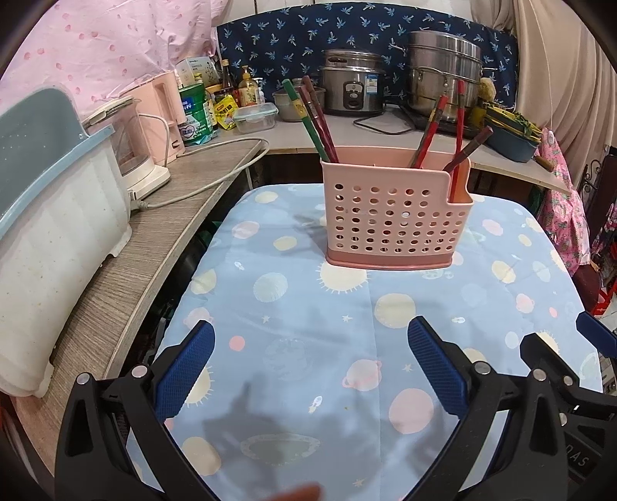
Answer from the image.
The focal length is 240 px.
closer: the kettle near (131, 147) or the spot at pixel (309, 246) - the spot at pixel (309, 246)
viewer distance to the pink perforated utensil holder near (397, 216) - 24.9cm
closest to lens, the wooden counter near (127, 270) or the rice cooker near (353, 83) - the wooden counter
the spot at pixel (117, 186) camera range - 24.2cm
